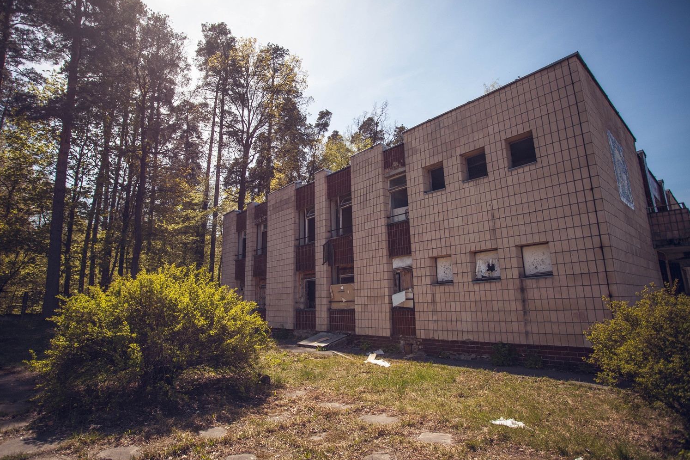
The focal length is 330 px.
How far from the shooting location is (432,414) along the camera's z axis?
16.2 ft

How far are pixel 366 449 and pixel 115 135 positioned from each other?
21743 millimetres

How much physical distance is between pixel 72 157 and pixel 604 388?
26734 mm

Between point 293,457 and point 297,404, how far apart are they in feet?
6.90

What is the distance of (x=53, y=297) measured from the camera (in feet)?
43.8

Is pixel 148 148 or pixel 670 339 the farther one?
pixel 148 148

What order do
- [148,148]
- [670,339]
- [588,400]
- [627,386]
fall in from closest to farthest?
[670,339] < [588,400] < [627,386] < [148,148]

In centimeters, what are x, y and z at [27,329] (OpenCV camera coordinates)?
(-1316, 413, 1339)

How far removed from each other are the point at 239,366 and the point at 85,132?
1696 centimetres

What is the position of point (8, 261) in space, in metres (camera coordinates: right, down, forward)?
(-17.38, 1.61, 16.60)

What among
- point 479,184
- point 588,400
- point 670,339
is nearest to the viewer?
point 670,339

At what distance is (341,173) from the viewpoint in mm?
14918

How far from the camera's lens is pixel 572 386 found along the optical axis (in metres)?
6.49

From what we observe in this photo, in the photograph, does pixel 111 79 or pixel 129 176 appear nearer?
pixel 111 79

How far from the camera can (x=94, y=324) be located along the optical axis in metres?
5.56

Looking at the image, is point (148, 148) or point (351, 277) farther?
point (148, 148)

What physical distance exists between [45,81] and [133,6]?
612 cm

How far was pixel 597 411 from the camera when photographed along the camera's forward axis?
4.87m

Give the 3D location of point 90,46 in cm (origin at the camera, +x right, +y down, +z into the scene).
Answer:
(-1188, -858, 1506)

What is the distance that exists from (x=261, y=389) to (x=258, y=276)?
535 inches

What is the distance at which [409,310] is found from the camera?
11.4m

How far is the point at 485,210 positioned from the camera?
9.74 metres

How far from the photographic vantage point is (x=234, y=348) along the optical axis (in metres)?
6.41
